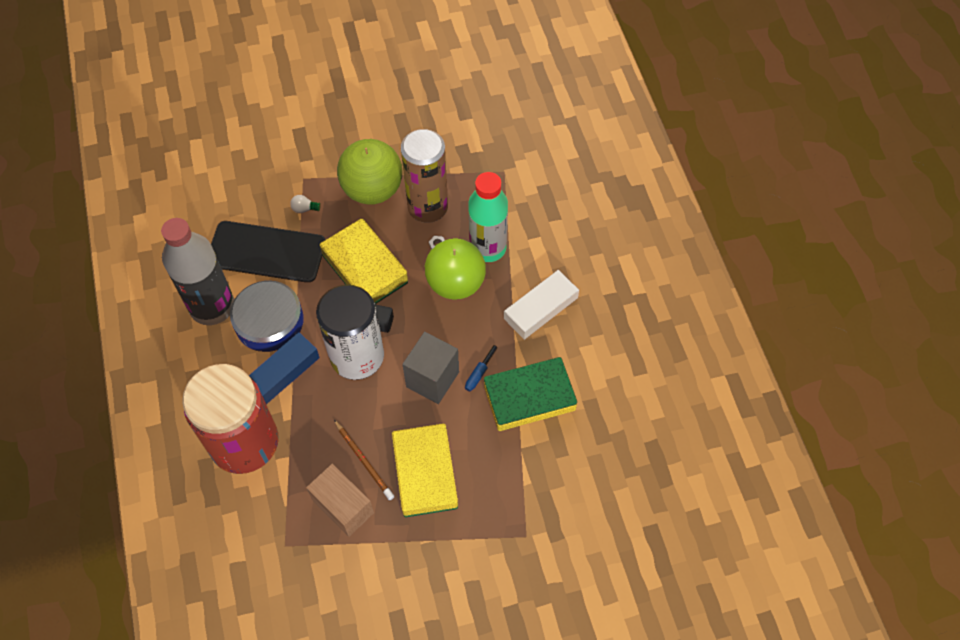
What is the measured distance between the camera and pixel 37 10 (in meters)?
2.657

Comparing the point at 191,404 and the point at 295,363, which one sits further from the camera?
the point at 295,363

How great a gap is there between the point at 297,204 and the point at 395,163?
0.455ft

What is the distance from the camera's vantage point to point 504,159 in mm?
1400

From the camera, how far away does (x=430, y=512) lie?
1167mm

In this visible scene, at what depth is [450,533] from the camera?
45.69 inches

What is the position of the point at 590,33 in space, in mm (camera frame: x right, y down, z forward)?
(160, -414, 1503)

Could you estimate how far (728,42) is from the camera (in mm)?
2599

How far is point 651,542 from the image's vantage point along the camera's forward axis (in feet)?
3.791

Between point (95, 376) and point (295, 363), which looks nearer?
point (295, 363)

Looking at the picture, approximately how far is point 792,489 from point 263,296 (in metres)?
0.662

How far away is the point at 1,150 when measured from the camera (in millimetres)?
2451

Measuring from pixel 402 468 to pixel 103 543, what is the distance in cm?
109.3

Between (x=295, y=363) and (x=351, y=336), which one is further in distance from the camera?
(x=295, y=363)

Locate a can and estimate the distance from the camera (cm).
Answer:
[425,175], 125.5 cm

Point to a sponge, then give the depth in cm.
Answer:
(364, 261), 129.1 cm

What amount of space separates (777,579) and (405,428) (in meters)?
0.449

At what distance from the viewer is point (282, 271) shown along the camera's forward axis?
130.9cm

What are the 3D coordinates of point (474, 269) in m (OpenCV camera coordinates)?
(-0.007, -0.061, 1.251)
